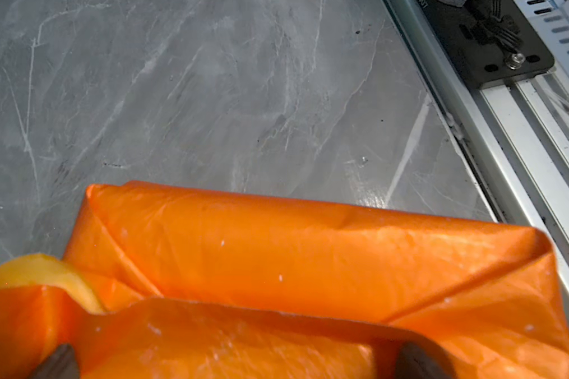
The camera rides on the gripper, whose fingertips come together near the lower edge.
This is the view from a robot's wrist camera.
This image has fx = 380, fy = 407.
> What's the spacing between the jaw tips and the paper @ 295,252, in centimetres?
3.1
